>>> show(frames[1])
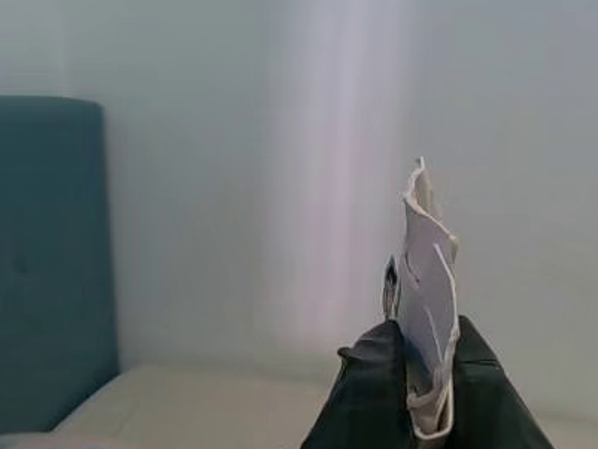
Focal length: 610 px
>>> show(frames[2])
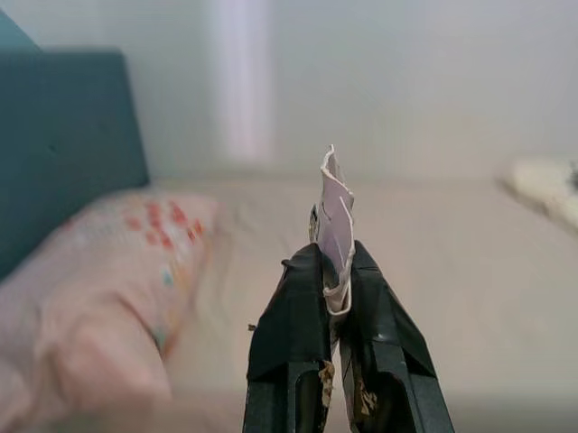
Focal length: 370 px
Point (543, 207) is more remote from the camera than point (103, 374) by 59.2 centimeters.
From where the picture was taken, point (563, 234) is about 93.6 centimeters away.
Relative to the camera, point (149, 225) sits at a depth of 74.2 centimeters.
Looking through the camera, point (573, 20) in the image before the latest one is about 82.4 centimeters away.
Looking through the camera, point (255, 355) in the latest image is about 6.8 centimeters away.
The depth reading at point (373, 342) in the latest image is 6.7 centimeters.
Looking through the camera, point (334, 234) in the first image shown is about 95.7 centimeters away.
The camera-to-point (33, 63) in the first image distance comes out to 99.9 centimeters.
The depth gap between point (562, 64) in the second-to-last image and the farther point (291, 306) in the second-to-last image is 16.3 centimeters.
